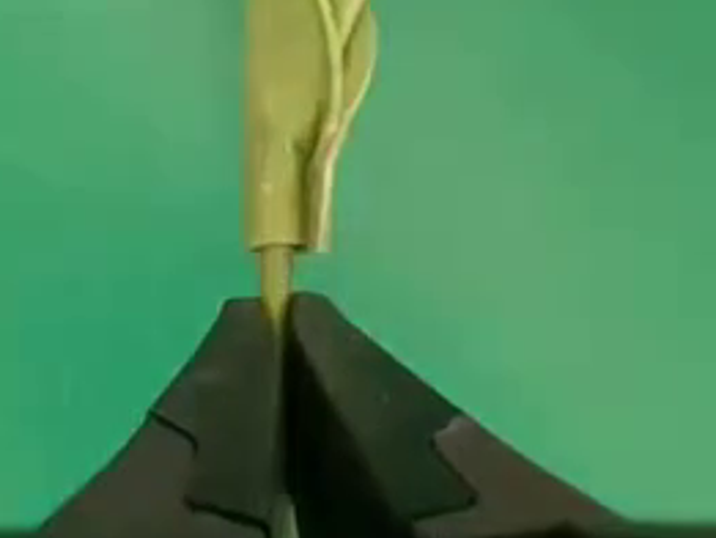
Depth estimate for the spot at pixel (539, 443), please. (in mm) 186 mm
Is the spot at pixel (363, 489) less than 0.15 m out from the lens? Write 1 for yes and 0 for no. 1
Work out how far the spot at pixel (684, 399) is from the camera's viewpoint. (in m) 0.190 m
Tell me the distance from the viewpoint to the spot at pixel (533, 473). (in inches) 2.8 in
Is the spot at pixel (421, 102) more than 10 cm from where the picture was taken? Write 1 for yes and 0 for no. 1
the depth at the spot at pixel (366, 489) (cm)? 7.6 cm
